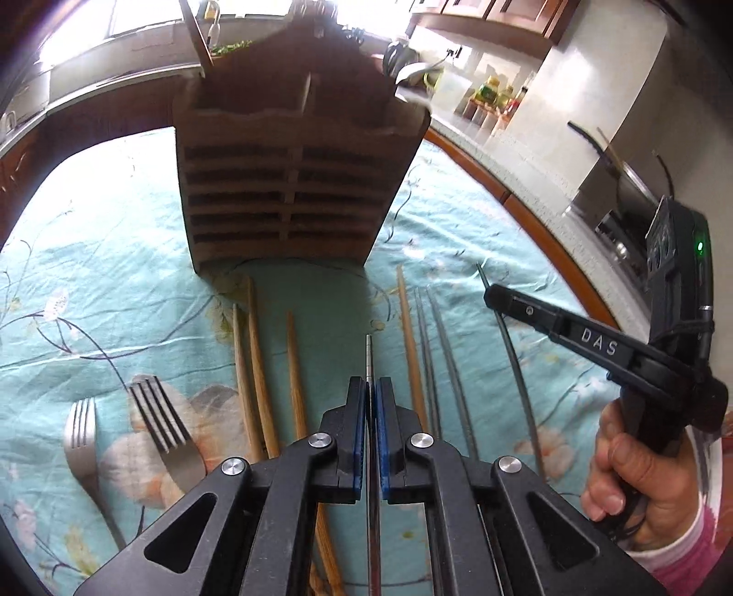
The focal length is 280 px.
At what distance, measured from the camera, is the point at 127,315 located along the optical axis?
11.8 centimetres

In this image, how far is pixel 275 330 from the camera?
0.142 m

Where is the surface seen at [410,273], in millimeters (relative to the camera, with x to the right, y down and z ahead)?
(31, -22, 197)

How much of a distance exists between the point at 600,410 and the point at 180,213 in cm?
36.4

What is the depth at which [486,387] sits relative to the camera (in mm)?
156

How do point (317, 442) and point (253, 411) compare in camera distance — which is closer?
point (317, 442)

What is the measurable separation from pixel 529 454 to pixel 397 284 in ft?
0.450

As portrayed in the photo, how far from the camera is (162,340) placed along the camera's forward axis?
0.389 feet

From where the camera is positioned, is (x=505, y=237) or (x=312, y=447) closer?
(x=312, y=447)

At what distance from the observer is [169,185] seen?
0.189 m

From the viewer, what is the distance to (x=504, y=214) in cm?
31.8

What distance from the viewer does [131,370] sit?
0.103 m

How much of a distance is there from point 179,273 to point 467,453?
187 mm

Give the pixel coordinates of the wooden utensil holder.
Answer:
[292, 182]

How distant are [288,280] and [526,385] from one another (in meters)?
0.165

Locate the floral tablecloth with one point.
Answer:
[91, 284]

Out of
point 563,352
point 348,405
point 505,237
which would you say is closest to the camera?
point 348,405

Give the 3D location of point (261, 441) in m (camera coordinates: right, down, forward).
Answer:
(-0.043, 0.057, 0.108)

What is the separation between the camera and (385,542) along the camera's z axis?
9.2 cm
